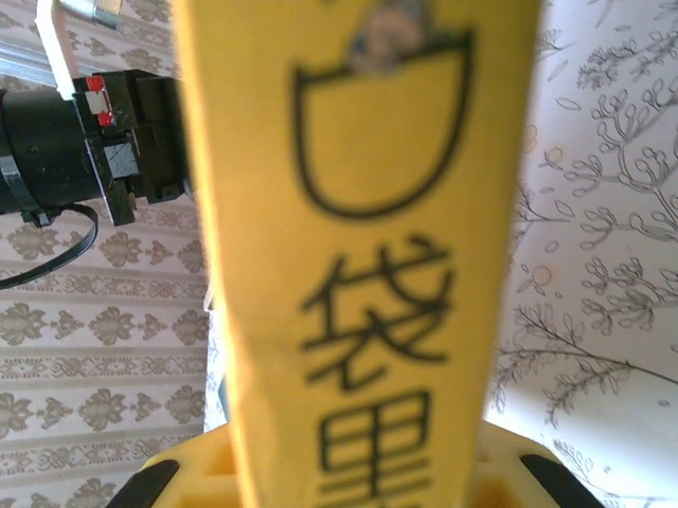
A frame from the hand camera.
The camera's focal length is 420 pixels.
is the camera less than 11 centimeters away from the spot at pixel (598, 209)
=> No.
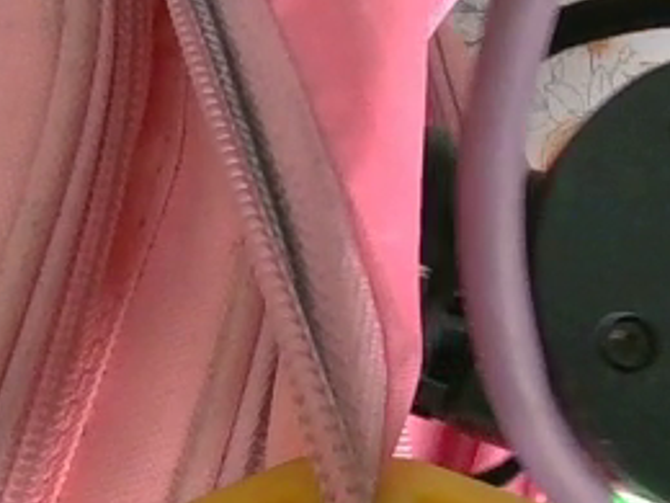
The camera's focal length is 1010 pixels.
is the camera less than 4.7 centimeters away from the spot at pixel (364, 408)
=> No.
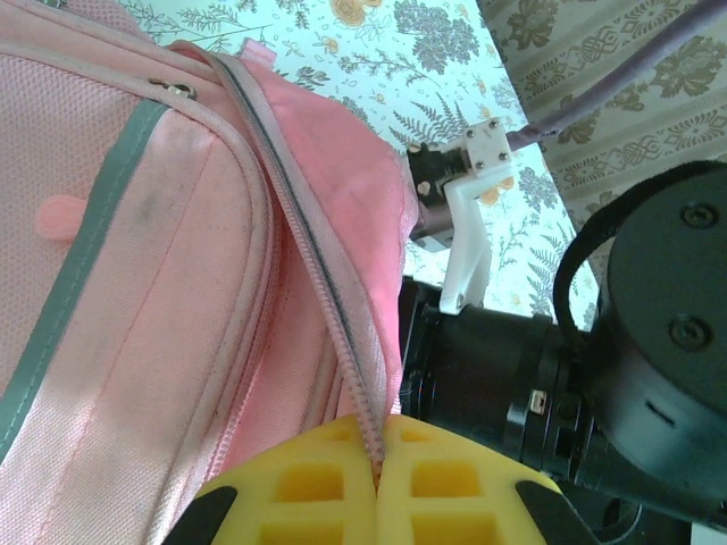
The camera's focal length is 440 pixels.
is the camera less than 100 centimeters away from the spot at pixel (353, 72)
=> Yes.
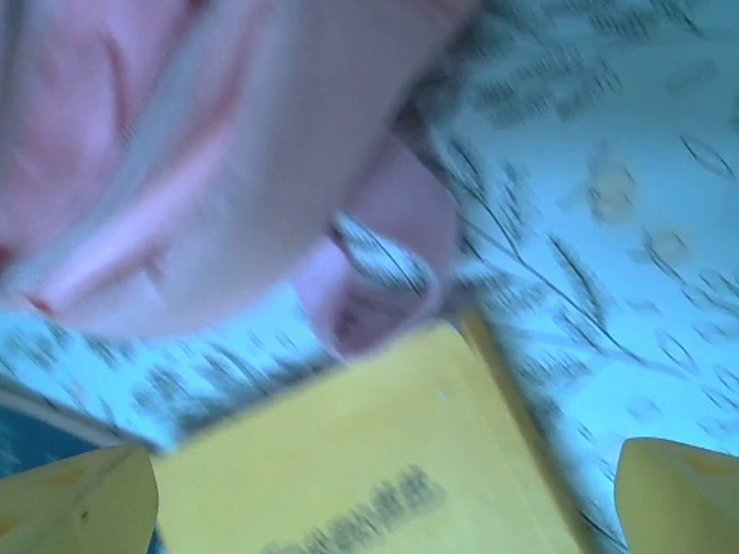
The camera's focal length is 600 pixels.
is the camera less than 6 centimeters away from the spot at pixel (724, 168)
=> No.
